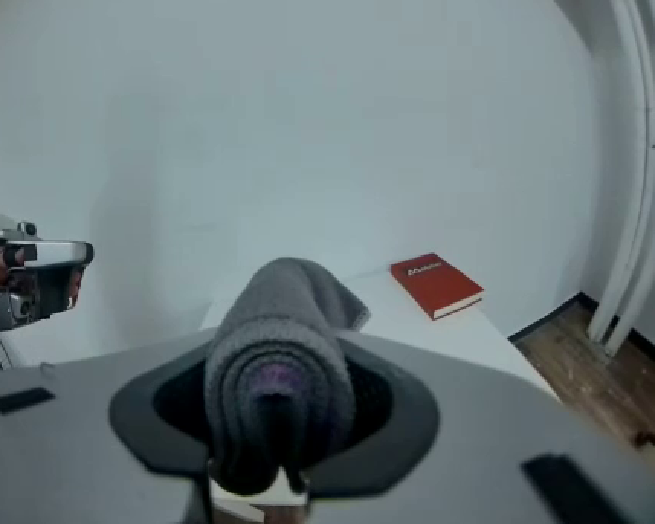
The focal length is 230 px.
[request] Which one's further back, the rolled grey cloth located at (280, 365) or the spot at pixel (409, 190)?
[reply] spot at pixel (409, 190)
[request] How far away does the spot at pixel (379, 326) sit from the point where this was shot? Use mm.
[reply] 624
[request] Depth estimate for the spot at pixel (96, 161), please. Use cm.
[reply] 48.7
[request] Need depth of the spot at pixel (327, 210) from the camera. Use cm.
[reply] 70.3
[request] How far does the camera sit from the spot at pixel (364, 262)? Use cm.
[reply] 80.5
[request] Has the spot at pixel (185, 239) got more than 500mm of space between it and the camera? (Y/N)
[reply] Y
